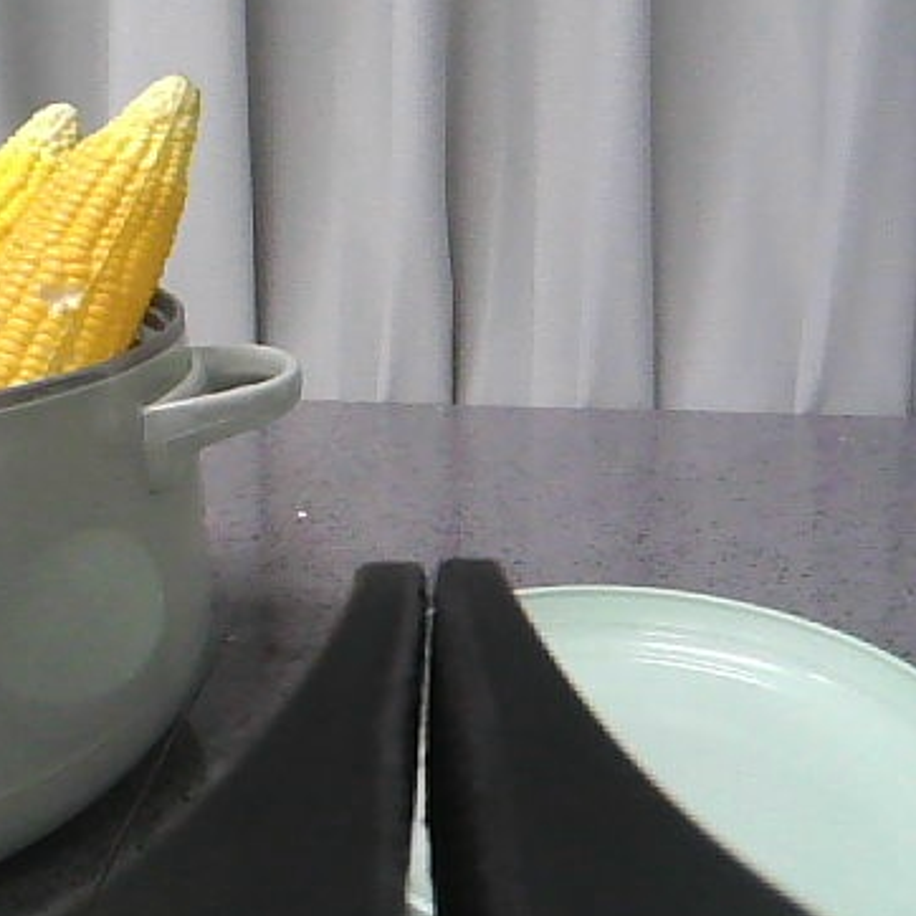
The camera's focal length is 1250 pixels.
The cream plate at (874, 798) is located 0.289 m from the end effector's fingertips.
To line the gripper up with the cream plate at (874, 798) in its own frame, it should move 0.127 m to the right and 0.180 m down.
